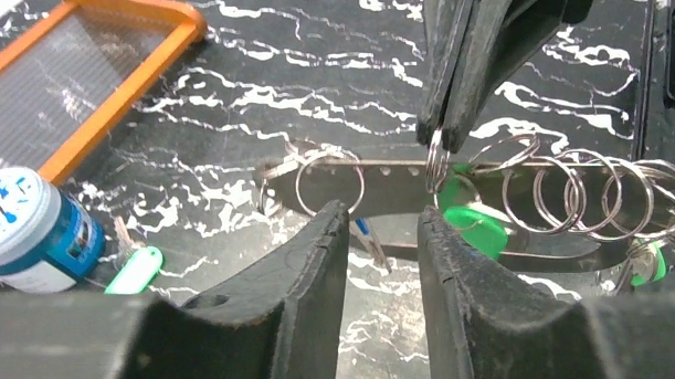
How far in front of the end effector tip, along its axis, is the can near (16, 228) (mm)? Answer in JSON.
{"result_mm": 66}
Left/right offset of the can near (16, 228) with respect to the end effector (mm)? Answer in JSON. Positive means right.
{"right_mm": -223}
